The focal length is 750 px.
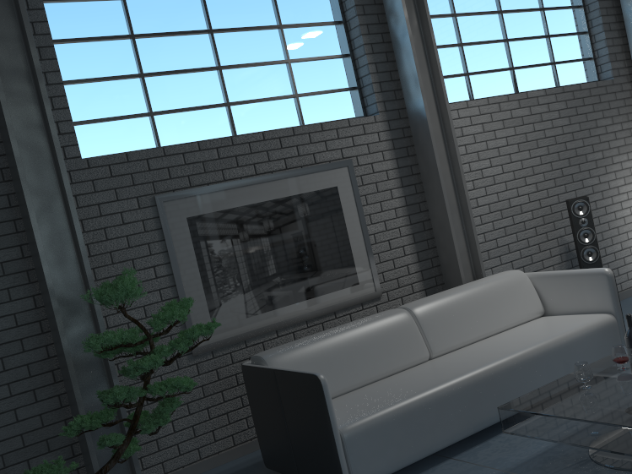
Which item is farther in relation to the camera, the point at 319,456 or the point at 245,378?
the point at 245,378

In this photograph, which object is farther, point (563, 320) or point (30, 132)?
point (563, 320)

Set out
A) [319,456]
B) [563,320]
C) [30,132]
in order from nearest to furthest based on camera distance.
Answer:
[319,456] → [30,132] → [563,320]

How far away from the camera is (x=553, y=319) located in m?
4.86

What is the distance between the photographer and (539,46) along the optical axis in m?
6.79

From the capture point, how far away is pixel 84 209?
438cm

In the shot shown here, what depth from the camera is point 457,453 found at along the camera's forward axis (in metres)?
3.91

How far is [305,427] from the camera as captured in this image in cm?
370

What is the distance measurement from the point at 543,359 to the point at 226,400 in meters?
1.96

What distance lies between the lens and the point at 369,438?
11.8ft

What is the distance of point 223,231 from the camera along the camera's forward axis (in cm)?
480

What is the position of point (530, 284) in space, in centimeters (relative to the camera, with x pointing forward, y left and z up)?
(512, -148, -33)

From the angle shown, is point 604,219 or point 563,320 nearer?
point 563,320

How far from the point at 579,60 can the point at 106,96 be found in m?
4.50

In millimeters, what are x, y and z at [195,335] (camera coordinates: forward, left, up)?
(3257, 524, -426)

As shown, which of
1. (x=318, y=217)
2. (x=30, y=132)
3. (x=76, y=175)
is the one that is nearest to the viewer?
(x=30, y=132)

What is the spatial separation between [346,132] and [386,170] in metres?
0.42

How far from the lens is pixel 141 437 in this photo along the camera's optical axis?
4424 millimetres

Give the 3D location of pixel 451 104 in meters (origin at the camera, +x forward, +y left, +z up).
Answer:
(5.92, -1.07, 1.05)

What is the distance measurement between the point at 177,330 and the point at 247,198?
0.97m

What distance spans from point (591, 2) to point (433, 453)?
5023mm

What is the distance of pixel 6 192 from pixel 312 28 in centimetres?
252

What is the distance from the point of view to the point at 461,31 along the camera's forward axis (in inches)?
248
